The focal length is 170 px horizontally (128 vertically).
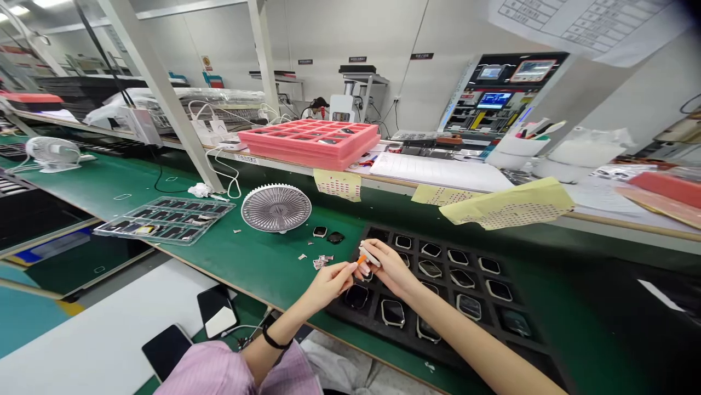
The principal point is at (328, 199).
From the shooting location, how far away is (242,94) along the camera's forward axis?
2.509 feet

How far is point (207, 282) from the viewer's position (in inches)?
23.59

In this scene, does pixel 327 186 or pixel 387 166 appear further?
pixel 327 186

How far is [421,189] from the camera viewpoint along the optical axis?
0.396 m

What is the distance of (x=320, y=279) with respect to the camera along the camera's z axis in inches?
11.33

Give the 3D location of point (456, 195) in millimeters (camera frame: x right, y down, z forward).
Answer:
(275, -10, 374)

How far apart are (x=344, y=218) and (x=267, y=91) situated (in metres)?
0.793

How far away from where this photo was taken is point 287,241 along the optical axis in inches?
20.01

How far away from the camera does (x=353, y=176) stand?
1.452 feet

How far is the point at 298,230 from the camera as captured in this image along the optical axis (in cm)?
54.5

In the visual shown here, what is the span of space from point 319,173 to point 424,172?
0.268 metres

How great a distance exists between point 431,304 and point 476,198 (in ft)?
0.913

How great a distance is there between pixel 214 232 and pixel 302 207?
308mm

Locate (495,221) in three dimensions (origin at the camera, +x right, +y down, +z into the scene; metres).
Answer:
(0.362, 0.066, 0.378)

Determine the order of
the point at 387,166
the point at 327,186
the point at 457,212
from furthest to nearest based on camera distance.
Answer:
the point at 327,186 > the point at 387,166 > the point at 457,212

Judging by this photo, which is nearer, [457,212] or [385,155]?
[457,212]

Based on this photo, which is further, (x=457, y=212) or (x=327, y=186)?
(x=327, y=186)

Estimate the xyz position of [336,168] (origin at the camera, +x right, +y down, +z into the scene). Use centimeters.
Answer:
(2.1, -10.1, 43.6)

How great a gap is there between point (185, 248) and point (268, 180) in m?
0.814

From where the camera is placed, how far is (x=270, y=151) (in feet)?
1.634

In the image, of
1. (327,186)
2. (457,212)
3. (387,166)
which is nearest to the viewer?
(457,212)

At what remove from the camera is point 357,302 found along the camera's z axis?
1.095 feet

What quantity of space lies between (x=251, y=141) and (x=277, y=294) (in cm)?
51.2
